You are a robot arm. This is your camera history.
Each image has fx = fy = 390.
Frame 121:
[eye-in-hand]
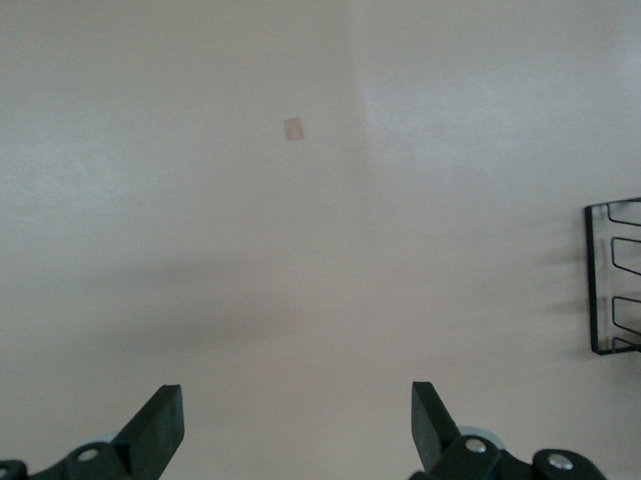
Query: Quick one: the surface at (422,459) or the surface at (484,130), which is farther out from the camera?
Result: the surface at (484,130)
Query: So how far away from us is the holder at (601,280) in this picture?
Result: 56.9 cm
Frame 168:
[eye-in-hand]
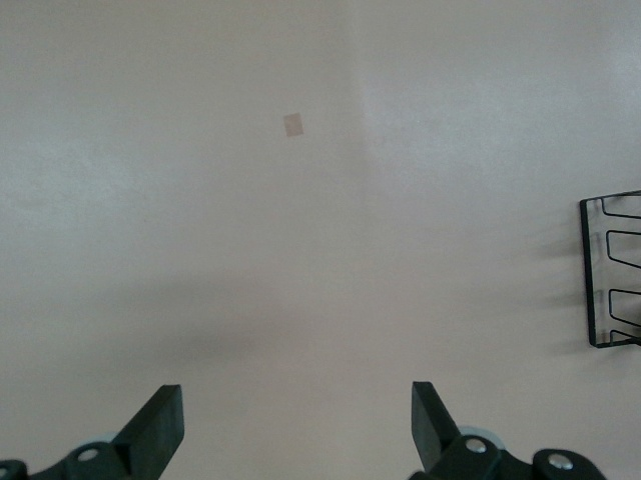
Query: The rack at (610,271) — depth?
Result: 57.6 cm
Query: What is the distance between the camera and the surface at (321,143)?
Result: 54.8 cm
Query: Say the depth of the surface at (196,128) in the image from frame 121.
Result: 52.7 cm
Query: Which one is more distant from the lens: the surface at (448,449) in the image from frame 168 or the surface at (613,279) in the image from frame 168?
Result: the surface at (613,279) in the image from frame 168
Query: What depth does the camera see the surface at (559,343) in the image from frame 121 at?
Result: 58.2 cm
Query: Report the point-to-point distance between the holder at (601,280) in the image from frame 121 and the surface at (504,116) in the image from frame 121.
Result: 28.4 cm
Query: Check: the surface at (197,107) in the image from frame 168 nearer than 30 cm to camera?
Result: no
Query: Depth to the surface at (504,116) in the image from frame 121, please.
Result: 53.4 cm
